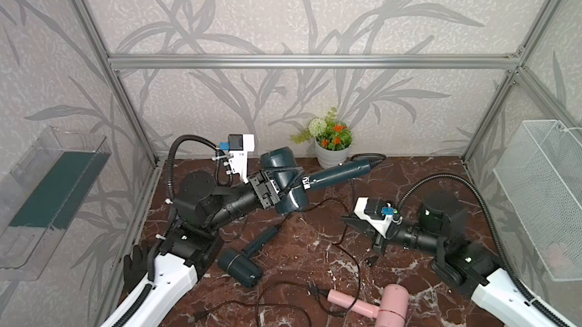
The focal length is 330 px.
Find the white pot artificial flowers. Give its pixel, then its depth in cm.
(332, 139), 107.7 cm
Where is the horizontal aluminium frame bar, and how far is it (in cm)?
(504, 61), 95.1 cm
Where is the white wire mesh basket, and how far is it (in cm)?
(577, 222), 64.6 cm
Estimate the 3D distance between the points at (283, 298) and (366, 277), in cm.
24.0
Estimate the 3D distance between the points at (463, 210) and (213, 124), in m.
0.881
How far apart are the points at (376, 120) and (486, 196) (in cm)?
47.4
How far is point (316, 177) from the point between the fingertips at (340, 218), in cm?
11.2
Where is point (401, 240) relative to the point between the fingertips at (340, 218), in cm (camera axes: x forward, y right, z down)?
-7.5, 10.2, 3.2
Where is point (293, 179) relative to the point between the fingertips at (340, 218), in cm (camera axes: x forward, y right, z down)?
-7.6, -9.6, -8.0
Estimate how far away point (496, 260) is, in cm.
52.9
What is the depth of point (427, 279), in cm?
93.0
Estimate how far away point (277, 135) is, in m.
1.198
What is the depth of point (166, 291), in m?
0.483
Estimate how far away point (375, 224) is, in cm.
58.1
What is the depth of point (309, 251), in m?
0.986
